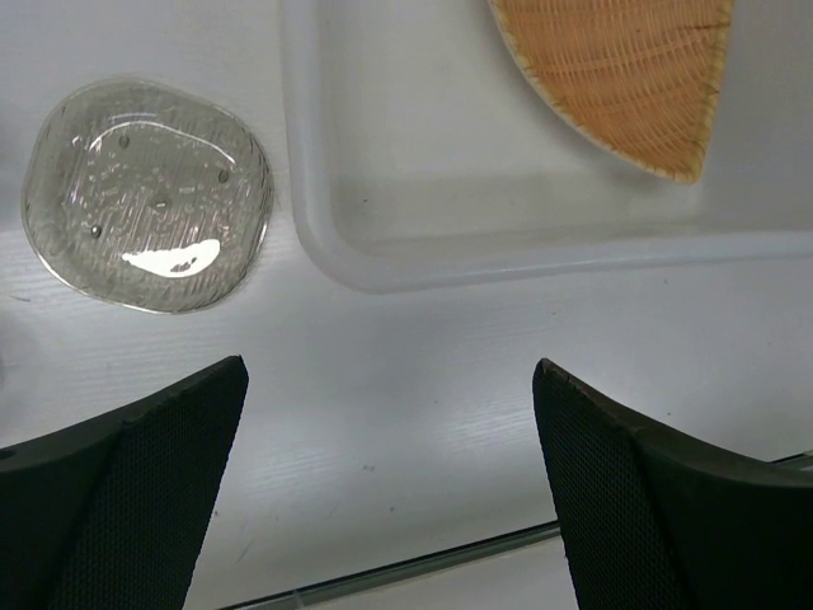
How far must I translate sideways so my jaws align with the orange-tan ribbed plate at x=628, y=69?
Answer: Right by 18.1 cm.
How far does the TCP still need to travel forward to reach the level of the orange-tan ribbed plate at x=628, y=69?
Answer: 32.1 cm.
